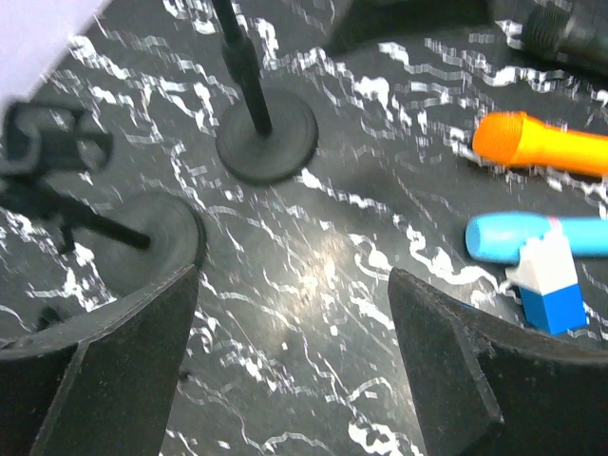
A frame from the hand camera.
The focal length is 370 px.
### How far is the black stand pole located at <267, 140> displaced sideways from the gripper fingers in cm?
About 2.9cm to the left, I think.

### How far do I need to slide sideways to line up with the microphone located at <507, 138> in cm?
Roughly 19.4cm to the right for the microphone located at <507, 138>.

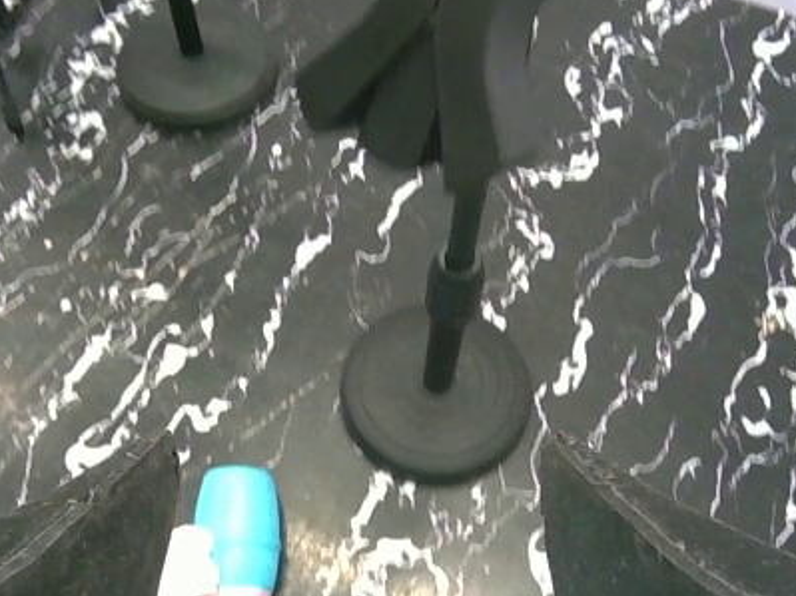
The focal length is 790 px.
### How far is the microphone located at <236, 511> displaced sideways from the gripper fingers in cm?
About 6.2cm to the left, I think.

### How far do I need to slide sideways to line up with the stand located at <427, 72> in cm?
Roughly 1.5cm to the right for the stand located at <427, 72>.

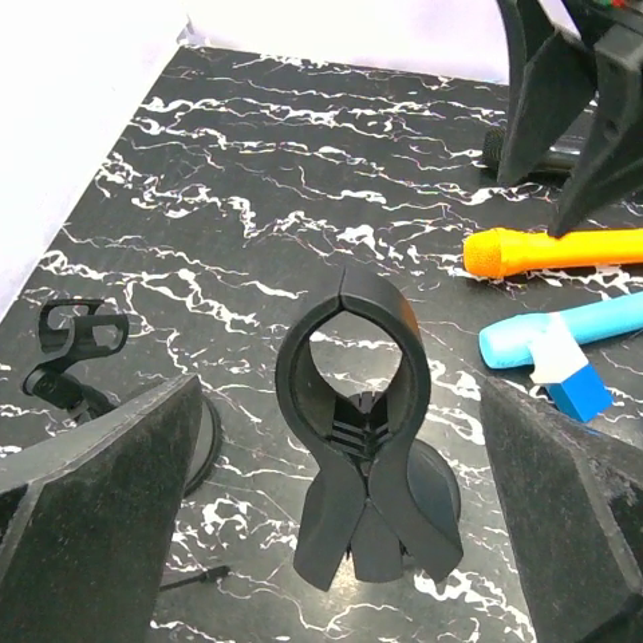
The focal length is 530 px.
### How far is the orange microphone located at <497, 253> displaced sideways from the gripper fingers in cm?
About 14.3cm to the right, I think.

### How far do I need to slide sideways to line up with the stand located at <381, 505> in cm?
Roughly 1.3cm to the right for the stand located at <381, 505>.

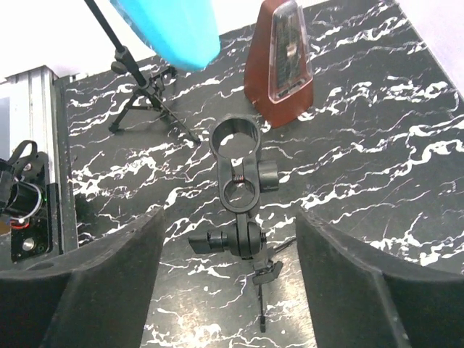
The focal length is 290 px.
### How far is the black tripod stand located at <150, 88> displaced sideways from the gripper fingers in cm?
About 13.4cm to the left, I think.

### How far do I need to slide sideways to line up with the brown metronome located at <278, 81> in cm?
Roughly 7.0cm to the right for the brown metronome located at <278, 81>.

